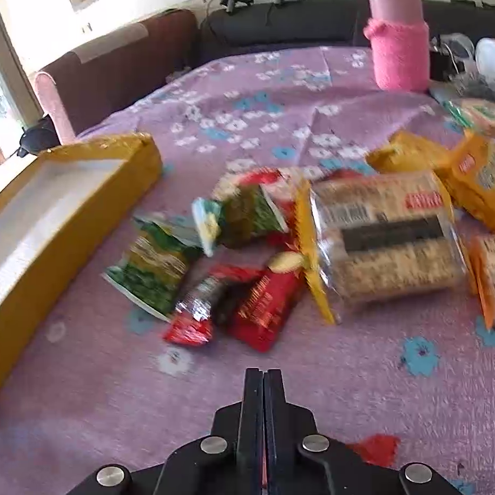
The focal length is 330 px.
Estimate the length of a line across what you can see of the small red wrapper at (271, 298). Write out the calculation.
True size ≈ 2.5 cm
Edge pixels: (253, 288), (291, 309)
Apparent size = √((291 − 253)² + (309 − 288)²) = 43 px
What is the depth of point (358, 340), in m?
0.163
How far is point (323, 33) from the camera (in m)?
1.085
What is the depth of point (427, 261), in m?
0.157
